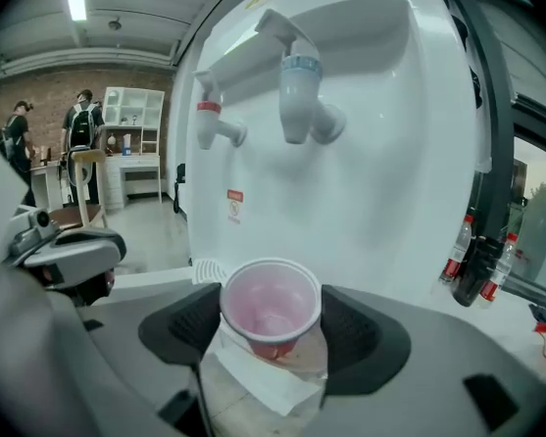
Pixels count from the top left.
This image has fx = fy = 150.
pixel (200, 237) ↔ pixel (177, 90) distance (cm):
270.1
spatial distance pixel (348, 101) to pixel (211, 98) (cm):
12.4
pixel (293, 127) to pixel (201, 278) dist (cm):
23.2
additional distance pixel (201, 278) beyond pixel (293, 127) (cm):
14.0
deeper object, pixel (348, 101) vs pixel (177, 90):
pixel (177, 90)
